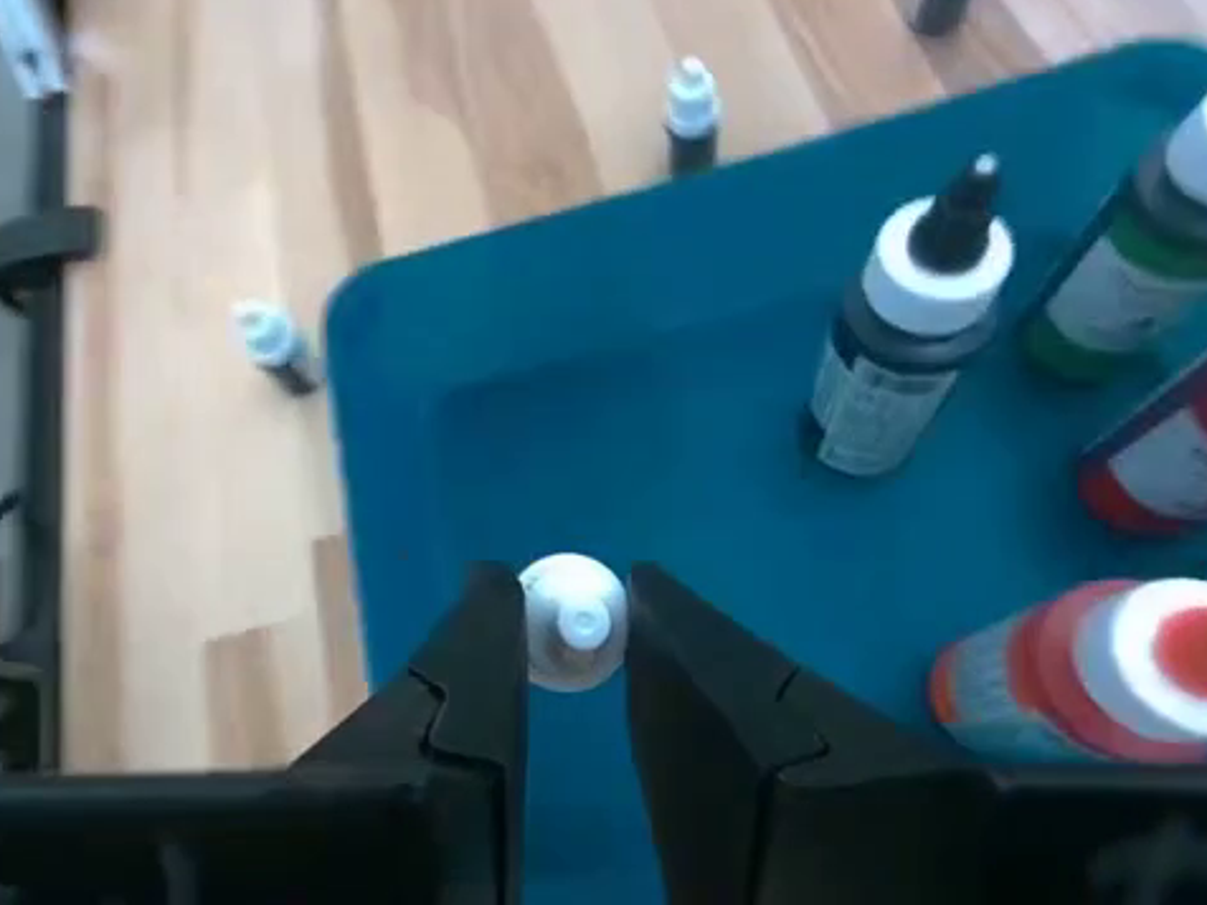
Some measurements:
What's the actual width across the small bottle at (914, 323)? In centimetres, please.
Approx. 3.0 centimetres.
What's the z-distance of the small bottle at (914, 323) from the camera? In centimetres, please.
Approx. 18.2 centimetres.
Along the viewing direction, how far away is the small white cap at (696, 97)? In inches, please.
Approx. 11.1 inches.
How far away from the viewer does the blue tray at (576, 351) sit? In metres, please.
Approx. 0.288 metres.
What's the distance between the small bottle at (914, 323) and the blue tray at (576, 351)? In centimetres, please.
Approx. 12.5 centimetres.
